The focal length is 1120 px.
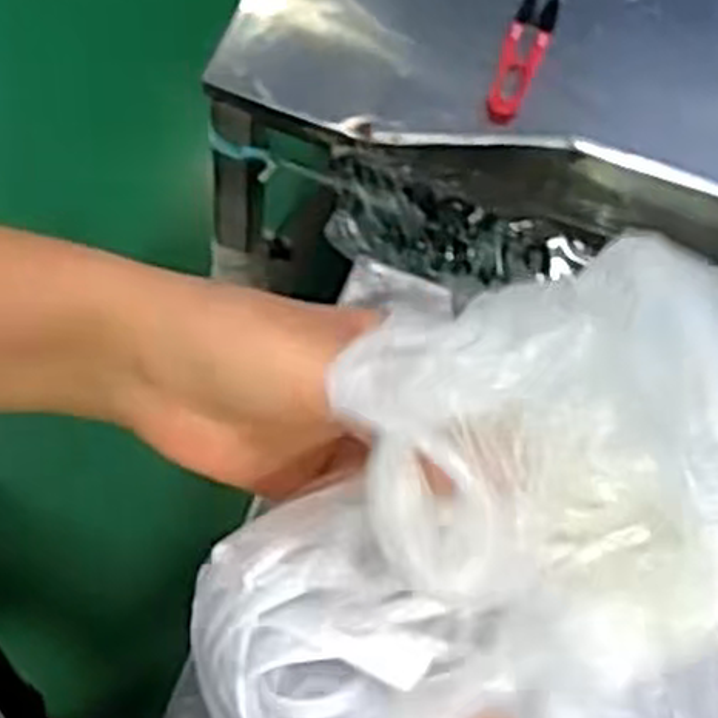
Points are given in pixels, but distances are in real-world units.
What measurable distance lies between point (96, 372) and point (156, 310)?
30 mm

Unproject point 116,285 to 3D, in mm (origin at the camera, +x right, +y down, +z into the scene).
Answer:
(-74, -22, 335)

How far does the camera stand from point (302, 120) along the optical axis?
2.123 ft

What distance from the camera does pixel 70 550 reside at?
139.5 centimetres

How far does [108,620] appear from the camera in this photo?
1.386 metres

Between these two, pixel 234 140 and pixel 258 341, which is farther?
pixel 234 140

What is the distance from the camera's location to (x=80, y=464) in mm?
1405

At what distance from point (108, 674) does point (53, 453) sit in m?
0.272

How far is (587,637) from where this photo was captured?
29.4 cm

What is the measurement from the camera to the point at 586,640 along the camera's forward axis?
0.962ft

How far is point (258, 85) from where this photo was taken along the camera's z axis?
647 millimetres

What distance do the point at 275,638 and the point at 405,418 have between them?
0.331ft

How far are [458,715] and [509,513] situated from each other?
0.320 ft

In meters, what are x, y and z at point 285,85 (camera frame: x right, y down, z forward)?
(-0.043, -0.162, 0.650)

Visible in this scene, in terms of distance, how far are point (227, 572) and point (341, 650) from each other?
41mm

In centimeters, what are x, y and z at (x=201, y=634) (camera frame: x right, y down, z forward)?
(-4.6, 7.8, 32.8)

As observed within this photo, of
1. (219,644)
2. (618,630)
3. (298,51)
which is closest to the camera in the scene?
(618,630)

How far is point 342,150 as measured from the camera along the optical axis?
2.161 feet

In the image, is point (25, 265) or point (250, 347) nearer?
point (250, 347)

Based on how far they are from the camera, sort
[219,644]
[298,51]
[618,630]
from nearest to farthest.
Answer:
[618,630] → [219,644] → [298,51]

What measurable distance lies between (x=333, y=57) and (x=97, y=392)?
14.80 inches

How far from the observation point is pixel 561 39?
26.97 inches
